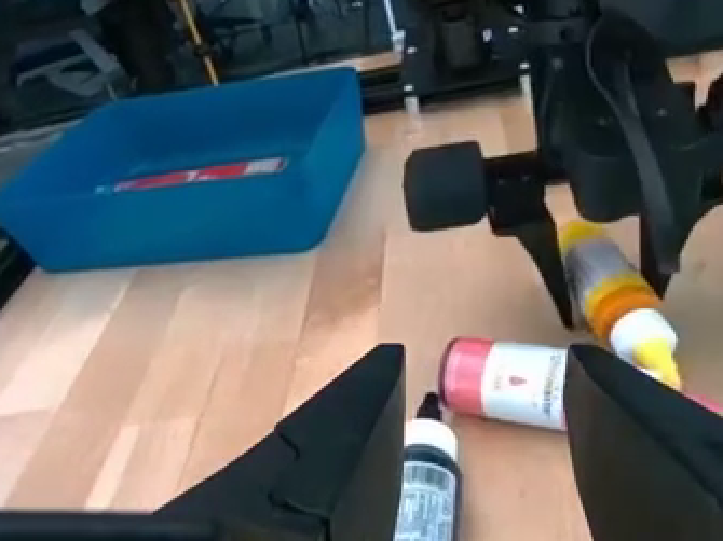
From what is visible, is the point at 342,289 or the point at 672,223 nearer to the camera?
the point at 672,223

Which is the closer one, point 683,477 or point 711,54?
point 683,477

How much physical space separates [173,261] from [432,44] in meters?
0.353

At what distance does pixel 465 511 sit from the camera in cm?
29.4

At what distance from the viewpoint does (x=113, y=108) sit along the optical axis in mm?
659

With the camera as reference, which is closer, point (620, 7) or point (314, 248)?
point (620, 7)

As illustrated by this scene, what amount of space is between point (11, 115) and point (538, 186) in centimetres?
370.7

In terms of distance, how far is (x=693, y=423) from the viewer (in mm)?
75

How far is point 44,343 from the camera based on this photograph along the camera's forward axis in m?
0.482

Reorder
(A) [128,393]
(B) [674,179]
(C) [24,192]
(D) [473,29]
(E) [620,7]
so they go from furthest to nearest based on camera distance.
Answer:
(D) [473,29]
(C) [24,192]
(A) [128,393]
(B) [674,179]
(E) [620,7]

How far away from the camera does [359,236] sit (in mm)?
494

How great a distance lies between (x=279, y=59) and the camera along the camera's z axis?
3493 millimetres

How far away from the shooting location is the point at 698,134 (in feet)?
0.855

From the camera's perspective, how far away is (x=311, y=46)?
3.444m

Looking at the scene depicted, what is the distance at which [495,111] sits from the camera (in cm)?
61.0

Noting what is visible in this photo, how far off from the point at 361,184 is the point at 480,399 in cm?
28.3

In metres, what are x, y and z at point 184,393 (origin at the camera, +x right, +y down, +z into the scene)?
(-0.098, 0.069, 0.403)

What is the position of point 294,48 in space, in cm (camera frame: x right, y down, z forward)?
(-32.7, -110.9, 349.2)

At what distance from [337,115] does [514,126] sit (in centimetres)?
15.5

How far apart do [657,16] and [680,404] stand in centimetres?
18.1

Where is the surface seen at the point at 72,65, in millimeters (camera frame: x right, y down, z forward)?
(-1106, -791, 2756)

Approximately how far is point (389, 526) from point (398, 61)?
687 mm

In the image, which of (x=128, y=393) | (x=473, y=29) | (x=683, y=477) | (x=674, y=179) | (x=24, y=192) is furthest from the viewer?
(x=473, y=29)
